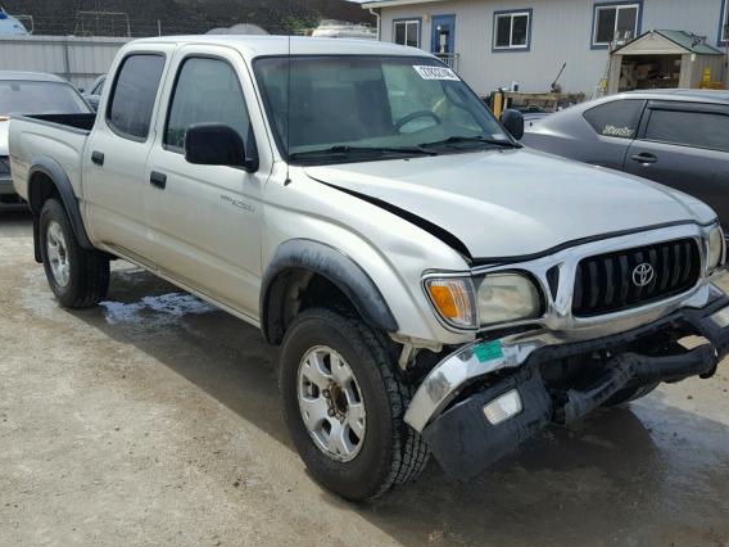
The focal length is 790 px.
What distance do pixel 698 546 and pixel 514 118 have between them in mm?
2786

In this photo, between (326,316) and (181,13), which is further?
(181,13)

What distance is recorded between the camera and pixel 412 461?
311 cm

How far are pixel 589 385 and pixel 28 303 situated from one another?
4.76 metres

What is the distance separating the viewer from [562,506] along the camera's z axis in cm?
342

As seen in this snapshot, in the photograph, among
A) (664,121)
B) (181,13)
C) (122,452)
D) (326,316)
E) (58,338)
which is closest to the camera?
(326,316)

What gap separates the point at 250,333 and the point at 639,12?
17.3 metres

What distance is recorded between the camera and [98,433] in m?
4.07

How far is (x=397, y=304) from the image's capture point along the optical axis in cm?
290

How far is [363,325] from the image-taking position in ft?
10.4

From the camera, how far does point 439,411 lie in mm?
2803

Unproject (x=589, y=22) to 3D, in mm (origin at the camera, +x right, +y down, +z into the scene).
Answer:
(5895, -6566, 20504)

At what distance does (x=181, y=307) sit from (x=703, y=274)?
4013 mm

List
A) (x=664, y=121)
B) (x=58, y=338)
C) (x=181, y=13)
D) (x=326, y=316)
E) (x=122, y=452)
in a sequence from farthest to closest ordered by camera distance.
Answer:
(x=181, y=13) > (x=664, y=121) > (x=58, y=338) > (x=122, y=452) > (x=326, y=316)

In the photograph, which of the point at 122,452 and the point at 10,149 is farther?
the point at 10,149

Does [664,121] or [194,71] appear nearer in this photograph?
[194,71]

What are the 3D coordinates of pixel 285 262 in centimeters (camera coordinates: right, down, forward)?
(-34, -5, 343)

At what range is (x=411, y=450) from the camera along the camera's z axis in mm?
3088

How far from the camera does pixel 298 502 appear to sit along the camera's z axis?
343 centimetres

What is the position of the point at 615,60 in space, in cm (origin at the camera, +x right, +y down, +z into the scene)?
(612, -518, 1909)

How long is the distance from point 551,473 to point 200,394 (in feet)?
6.62

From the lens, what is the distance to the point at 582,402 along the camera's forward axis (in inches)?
115

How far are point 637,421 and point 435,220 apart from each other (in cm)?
201
